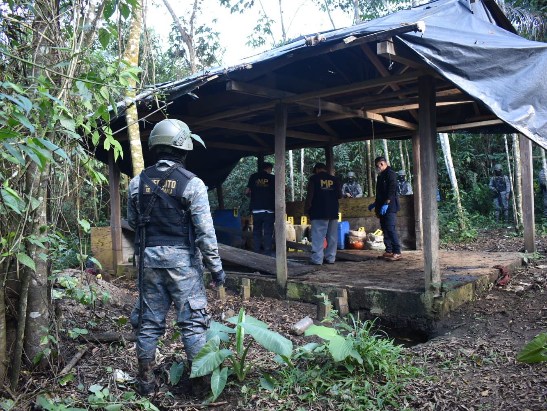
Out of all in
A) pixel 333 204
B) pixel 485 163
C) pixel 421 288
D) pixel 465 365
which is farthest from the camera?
pixel 485 163

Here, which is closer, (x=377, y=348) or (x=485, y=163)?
(x=377, y=348)

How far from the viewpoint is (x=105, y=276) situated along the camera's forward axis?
892 cm

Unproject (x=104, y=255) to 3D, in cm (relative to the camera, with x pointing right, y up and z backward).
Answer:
(-362, -108, -930)

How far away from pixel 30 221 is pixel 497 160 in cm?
1709

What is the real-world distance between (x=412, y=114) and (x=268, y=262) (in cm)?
402

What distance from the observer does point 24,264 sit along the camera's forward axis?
281 centimetres

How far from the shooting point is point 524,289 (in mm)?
5929

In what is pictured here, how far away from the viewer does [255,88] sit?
580 cm

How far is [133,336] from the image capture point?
4.57 metres

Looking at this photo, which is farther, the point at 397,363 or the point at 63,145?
the point at 397,363

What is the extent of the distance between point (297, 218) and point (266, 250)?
8.35ft

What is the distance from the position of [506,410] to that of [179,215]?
9.22 ft

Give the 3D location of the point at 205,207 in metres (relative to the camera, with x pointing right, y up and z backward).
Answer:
(-0.56, -0.02, -3.55)

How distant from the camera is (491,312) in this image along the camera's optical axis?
5.16 meters

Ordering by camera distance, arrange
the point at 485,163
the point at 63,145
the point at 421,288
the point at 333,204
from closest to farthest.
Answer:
the point at 63,145
the point at 421,288
the point at 333,204
the point at 485,163

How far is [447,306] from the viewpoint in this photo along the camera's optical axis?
16.7 feet

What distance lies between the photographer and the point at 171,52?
58.2 feet

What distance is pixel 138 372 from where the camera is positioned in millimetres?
3748

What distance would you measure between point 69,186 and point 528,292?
5.83 metres

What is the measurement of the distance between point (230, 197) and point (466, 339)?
13.5 meters

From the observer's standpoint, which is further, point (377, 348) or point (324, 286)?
point (324, 286)

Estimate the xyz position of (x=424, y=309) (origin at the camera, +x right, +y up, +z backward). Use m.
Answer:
(1.78, -1.22, -5.03)
